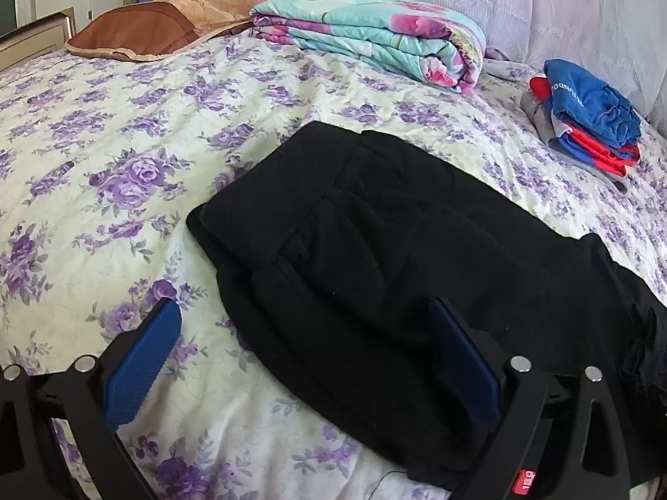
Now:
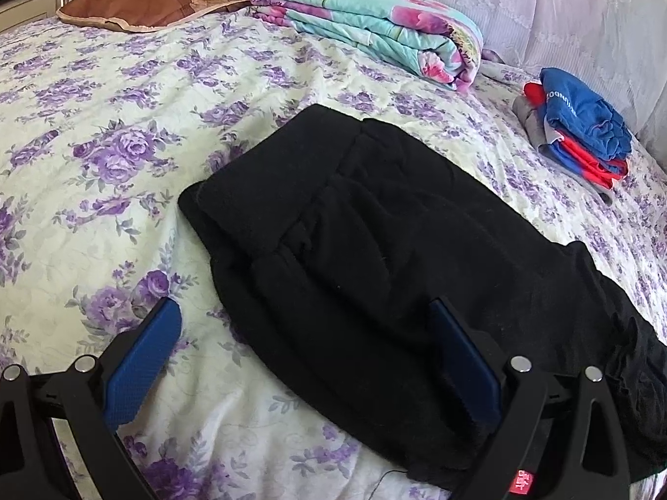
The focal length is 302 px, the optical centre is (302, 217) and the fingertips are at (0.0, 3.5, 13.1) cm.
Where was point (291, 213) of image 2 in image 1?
[289, 227]
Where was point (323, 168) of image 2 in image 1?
[321, 182]
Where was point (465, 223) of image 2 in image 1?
[463, 226]
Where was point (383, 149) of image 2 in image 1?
[380, 159]
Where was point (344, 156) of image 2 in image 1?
[341, 170]
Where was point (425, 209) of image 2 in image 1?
[420, 216]
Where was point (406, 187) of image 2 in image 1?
[405, 195]
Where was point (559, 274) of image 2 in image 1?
[569, 269]
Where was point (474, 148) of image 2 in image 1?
[479, 150]
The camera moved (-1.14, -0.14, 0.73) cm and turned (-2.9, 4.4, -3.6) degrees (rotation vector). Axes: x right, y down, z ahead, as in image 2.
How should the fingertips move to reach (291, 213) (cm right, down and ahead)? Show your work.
Same point in image 1: (289, 227)
Lens distortion: small
With the camera's turn undone = (289, 227) rotated by (2.9, -4.4, 3.6) degrees = (266, 210)
Disparity in x = 266 − 291 = -25 px
Pixels from centre = 266 − 302 = -36 px
Depth = (focal length × move right − pixels from centre × move ahead) ÷ disparity = (302 × (-1.14) − (-36) × 0.73) ÷ (-25) = (-344.28 − (-26.28)) ÷ (-25) = -318 ÷ (-25) = 12.7 cm
Right of the camera = (x − centre x) × depth ÷ focal length = (291 − 302) × 12.7 ÷ 302 = -0.5 cm
Down from the camera = (y − centre y) × depth ÷ focal length = (213 − 217) × 12.7 ÷ 302 = -0.2 cm
From the fingertips = (right, down, depth) − fingertips = (-0.5, -0.2, 12.7) − (0.0, 3.5, 13.1) = (-0.5, -3.7, -0.4) cm
Between the fingers? no
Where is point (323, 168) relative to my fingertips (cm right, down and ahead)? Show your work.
Same point in image 1: (321, 182)
Lens distortion: small
With the camera's turn undone = (321, 182) rotated by (2.9, -4.4, 3.6) degrees = (300, 167)
Disparity in x = 300 − 323 = -23 px
Pixels from centre = 300 − 302 = -2 px
Depth = (focal length × move right − pixels from centre × move ahead) ÷ disparity = (302 × (-1.14) − (-2) × 0.73) ÷ (-23) = (-344.28 − (-1.46)) ÷ (-23) = -342.82 ÷ (-23) = 14.9 cm
Right of the camera = (x − centre x) × depth ÷ focal length = (323 − 302) × 14.9 ÷ 302 = 1.0 cm
Down from the camera = (y − centre y) × depth ÷ focal length = (168 − 217) × 14.9 ÷ 302 = -2.4 cm
From the fingertips = (right, down, depth) − fingertips = (1.0, -2.4, 14.9) − (0.0, 3.5, 13.1) = (1.0, -5.9, 1.8) cm
Between the fingers? no
